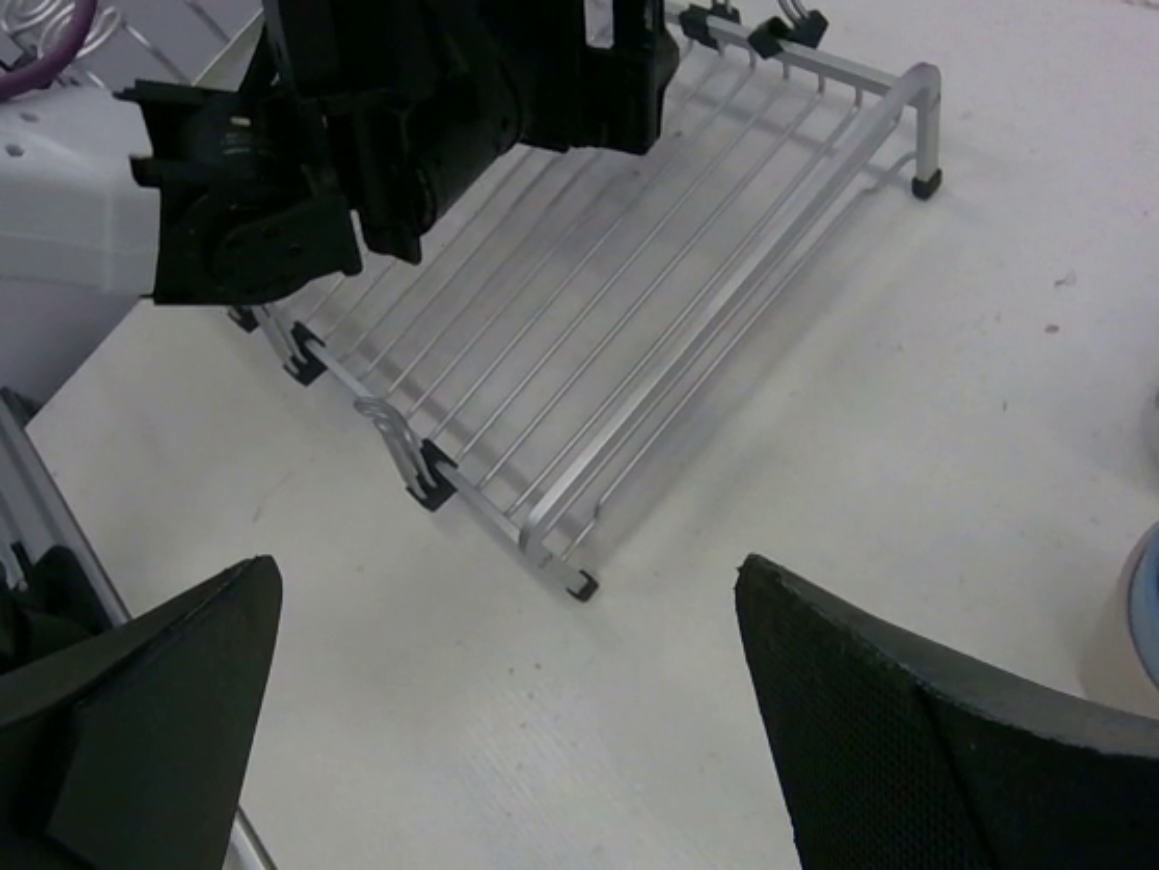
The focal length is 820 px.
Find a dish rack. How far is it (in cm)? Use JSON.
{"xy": [584, 291], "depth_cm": 51.9}
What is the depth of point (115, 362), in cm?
67.8
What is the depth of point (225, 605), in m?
0.12
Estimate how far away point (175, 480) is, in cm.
60.0
